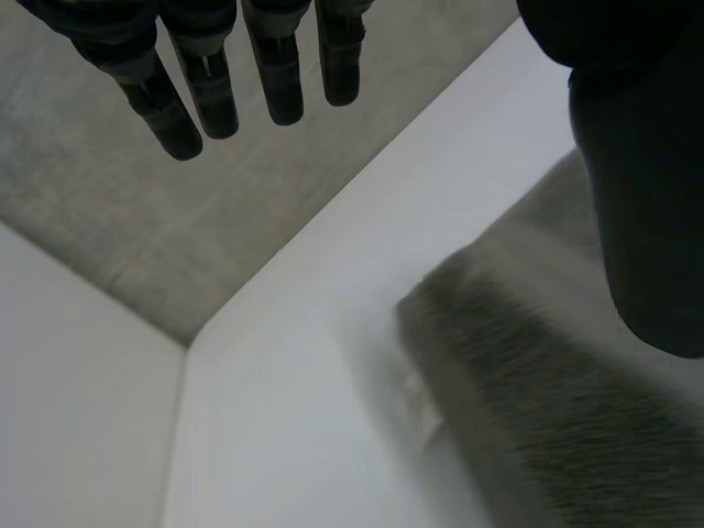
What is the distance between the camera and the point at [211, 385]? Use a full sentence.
Looking through the camera, the point at [211, 385] is about 485 mm away.
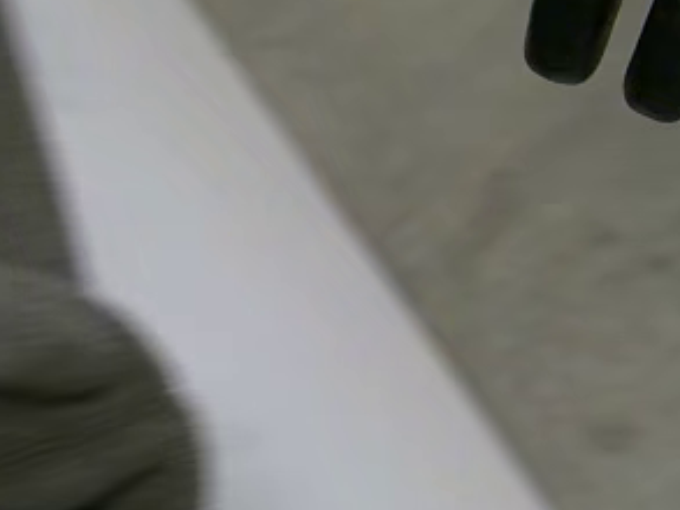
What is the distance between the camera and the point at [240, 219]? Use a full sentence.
Looking through the camera, the point at [240, 219] is about 593 mm away.
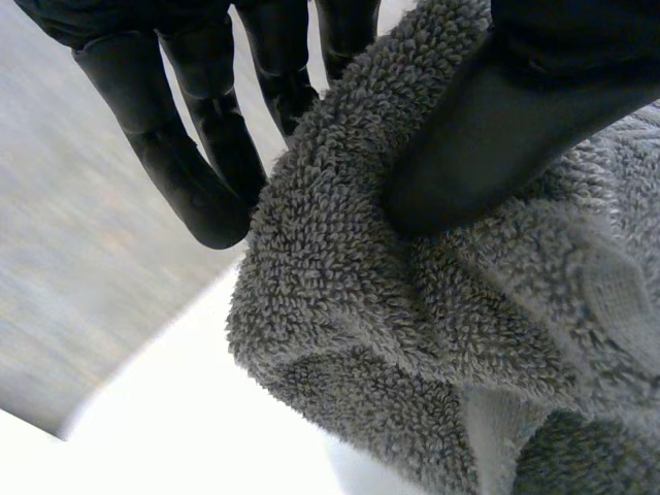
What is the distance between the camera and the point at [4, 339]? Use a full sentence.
Looking through the camera, the point at [4, 339] is about 526 mm away.
